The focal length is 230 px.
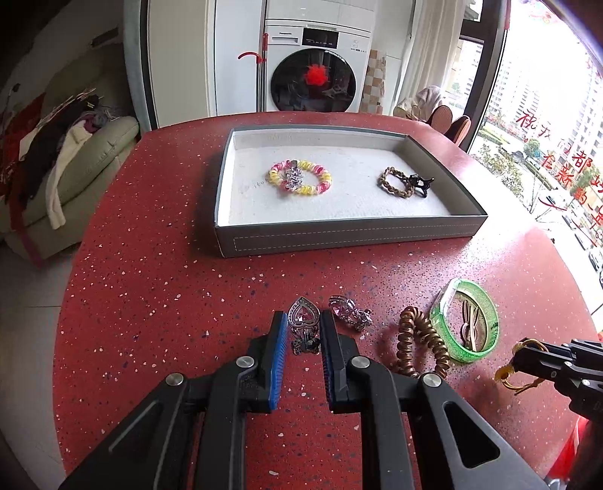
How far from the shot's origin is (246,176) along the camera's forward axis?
0.254 m

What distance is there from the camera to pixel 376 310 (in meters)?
0.166

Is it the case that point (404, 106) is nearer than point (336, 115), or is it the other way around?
point (336, 115)

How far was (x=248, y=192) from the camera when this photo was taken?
0.234m

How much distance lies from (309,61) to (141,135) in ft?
3.092

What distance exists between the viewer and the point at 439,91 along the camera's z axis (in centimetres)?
77.6

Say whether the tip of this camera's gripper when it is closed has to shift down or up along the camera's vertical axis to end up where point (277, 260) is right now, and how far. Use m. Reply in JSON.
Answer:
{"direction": "up", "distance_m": 0.033}

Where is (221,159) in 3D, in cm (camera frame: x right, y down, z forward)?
(-11.6, -13.7, 28.9)

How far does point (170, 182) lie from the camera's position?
252 millimetres

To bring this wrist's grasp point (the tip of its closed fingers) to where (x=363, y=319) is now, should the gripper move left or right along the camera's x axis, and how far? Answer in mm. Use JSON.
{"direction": "right", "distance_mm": 41}

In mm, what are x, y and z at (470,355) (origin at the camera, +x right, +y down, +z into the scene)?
(124, 73, 129)

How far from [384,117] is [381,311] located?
54.6 centimetres

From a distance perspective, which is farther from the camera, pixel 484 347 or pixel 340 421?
pixel 484 347

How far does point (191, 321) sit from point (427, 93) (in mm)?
1277

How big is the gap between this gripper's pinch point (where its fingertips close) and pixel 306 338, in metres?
0.016

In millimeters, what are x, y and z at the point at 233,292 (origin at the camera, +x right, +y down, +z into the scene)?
(-52, 26, 166)

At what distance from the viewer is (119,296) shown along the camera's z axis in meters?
0.152

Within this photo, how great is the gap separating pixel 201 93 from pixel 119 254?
939 millimetres

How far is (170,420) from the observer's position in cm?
4.5

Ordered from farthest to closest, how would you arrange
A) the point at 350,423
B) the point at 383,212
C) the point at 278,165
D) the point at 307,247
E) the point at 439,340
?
1. the point at 278,165
2. the point at 383,212
3. the point at 307,247
4. the point at 439,340
5. the point at 350,423

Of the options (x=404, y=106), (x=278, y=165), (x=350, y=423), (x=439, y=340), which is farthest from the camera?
(x=404, y=106)

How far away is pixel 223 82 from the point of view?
95.1cm

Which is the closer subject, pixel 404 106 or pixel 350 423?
pixel 350 423

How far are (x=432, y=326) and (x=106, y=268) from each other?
0.294 m

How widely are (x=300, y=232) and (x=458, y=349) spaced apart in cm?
15.0

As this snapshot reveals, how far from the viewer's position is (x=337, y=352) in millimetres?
85

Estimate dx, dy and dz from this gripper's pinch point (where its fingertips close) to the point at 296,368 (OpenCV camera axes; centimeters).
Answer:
(-0.4, 3.6, 0.5)
